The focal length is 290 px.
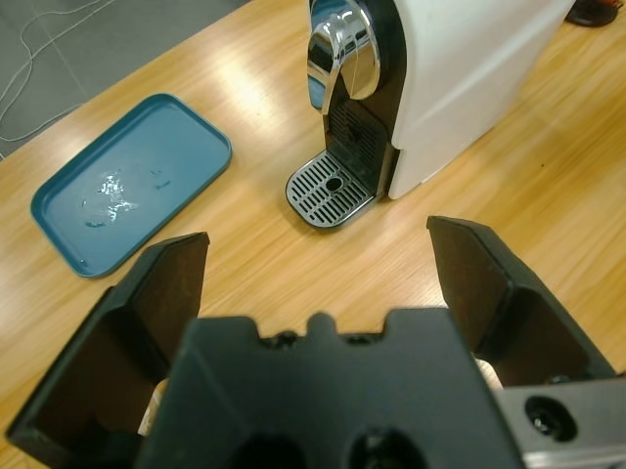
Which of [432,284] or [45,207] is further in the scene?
[45,207]

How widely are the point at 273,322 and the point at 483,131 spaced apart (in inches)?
12.91

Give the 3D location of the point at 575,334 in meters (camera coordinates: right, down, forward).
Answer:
(0.055, 0.018, 0.062)

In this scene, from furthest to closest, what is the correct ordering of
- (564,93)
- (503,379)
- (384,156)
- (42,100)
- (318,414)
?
(42,100)
(564,93)
(384,156)
(503,379)
(318,414)

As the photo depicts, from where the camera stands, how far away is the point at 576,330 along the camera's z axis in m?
0.062

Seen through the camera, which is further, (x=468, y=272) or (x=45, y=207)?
(x=45, y=207)

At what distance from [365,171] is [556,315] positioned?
248mm

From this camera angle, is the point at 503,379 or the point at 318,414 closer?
the point at 318,414

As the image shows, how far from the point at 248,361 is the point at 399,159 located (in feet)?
0.811

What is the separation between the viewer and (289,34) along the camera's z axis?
43.5 cm

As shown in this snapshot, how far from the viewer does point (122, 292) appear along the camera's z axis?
75mm

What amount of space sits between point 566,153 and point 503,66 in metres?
0.181

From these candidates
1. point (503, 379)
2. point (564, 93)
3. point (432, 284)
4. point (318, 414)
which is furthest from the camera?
point (564, 93)

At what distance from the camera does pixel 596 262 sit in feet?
0.976

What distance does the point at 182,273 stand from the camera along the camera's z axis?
98 millimetres

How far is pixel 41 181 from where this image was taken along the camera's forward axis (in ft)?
1.266

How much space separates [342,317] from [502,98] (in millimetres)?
275

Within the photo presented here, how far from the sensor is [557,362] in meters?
0.065

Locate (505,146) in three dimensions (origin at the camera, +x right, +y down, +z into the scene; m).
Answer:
(0.223, -0.129, 0.348)

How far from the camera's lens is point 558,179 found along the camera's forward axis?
0.329 metres

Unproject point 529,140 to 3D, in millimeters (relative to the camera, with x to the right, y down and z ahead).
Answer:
(254, -137, 348)

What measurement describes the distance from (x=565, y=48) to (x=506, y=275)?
1.701 feet

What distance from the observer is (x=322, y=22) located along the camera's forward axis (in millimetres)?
173
